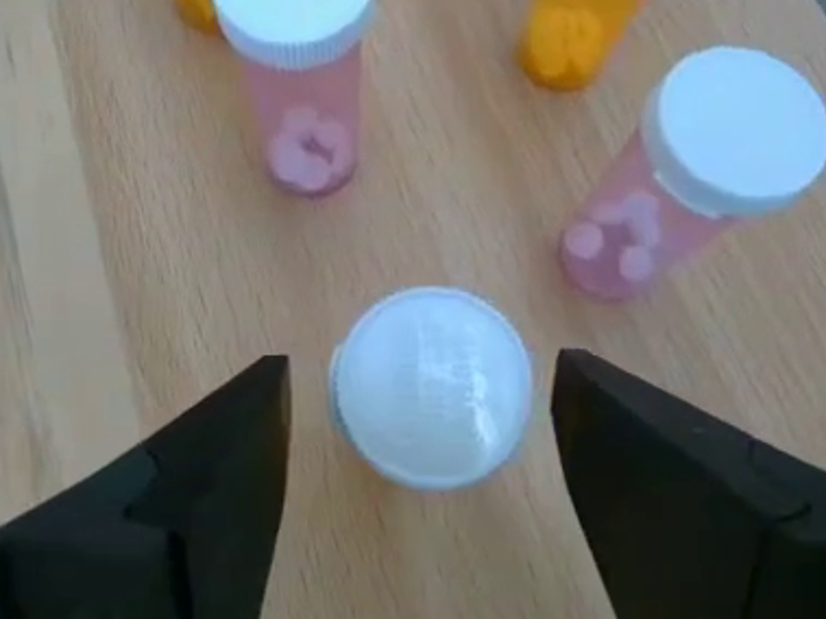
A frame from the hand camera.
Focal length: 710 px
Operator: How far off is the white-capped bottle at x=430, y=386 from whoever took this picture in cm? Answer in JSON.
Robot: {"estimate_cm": 9.1}
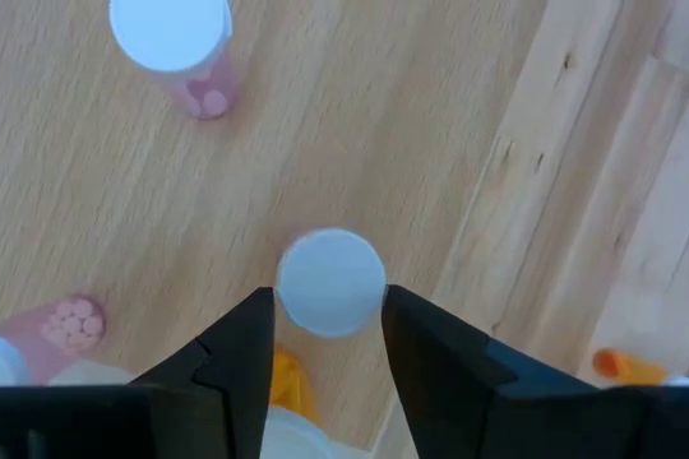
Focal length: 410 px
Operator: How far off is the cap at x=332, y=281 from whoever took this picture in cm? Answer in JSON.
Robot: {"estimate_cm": 10.1}
